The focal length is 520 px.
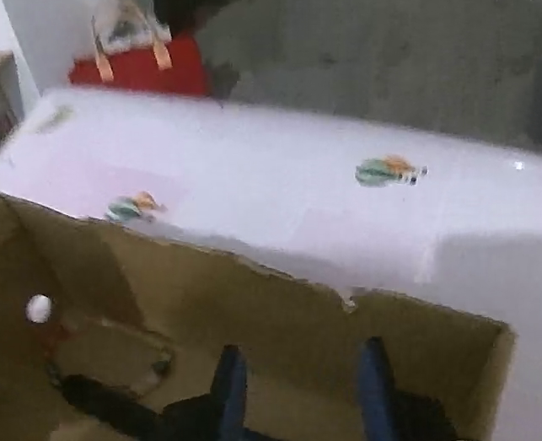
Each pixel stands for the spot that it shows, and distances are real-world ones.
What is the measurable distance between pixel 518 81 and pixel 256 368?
1.37m

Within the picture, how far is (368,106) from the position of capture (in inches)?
53.52

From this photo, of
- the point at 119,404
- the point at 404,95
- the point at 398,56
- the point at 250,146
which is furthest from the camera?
the point at 398,56

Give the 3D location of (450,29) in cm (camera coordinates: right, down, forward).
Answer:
(60.4, -65.4, 161.1)

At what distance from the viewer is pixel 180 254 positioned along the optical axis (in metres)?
0.25

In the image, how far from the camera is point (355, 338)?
231mm

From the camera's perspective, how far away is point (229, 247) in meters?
0.39

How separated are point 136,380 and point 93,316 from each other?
6.5 cm

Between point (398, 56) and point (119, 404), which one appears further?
point (398, 56)

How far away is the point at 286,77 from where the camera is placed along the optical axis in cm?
152.2

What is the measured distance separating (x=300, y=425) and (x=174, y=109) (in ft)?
1.24

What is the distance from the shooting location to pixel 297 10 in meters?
1.86

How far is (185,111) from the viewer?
1.774 feet

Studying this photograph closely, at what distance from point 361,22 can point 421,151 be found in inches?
57.27

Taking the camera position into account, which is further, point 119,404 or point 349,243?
point 349,243

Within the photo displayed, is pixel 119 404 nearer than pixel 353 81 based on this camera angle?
Yes

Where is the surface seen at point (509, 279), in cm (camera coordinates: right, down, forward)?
(16.1, 4.0, 32.4)

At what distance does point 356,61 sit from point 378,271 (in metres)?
1.31

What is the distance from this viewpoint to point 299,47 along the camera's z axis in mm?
1644

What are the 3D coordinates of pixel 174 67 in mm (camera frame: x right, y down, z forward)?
(-239, -376, 1230)

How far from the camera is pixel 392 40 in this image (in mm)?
1599

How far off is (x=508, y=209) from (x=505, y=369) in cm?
22.9

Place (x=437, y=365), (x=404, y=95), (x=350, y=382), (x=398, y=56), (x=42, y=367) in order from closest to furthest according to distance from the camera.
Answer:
(x=437, y=365) → (x=350, y=382) → (x=42, y=367) → (x=404, y=95) → (x=398, y=56)
